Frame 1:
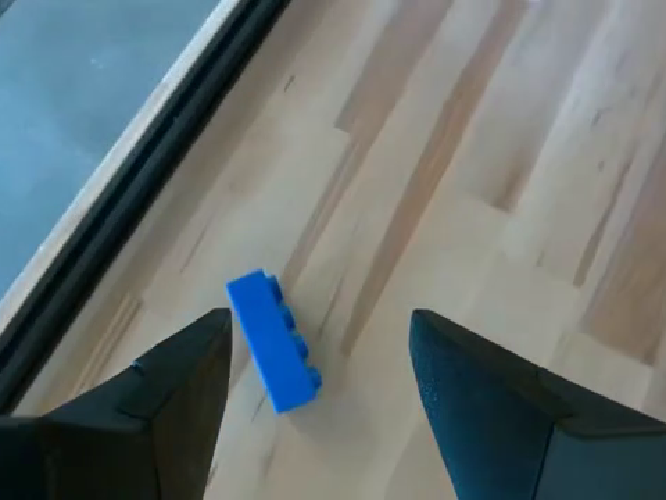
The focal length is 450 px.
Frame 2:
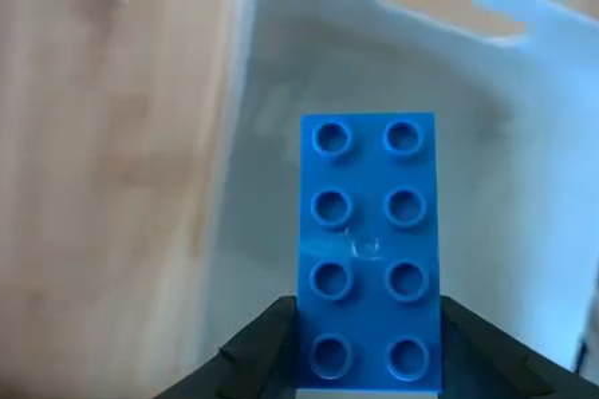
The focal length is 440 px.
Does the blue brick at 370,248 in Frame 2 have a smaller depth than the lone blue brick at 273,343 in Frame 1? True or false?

true

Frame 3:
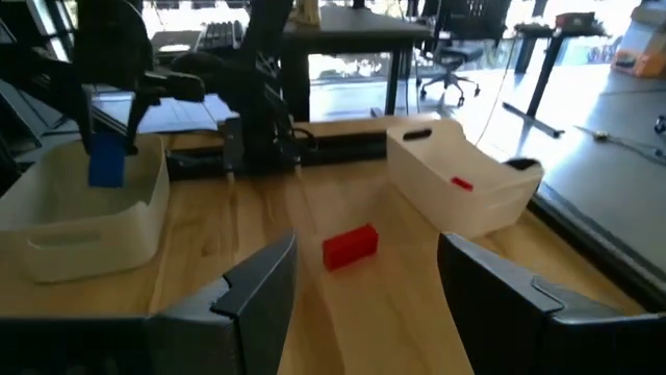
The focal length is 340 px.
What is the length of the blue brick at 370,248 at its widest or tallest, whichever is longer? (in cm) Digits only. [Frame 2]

6.1

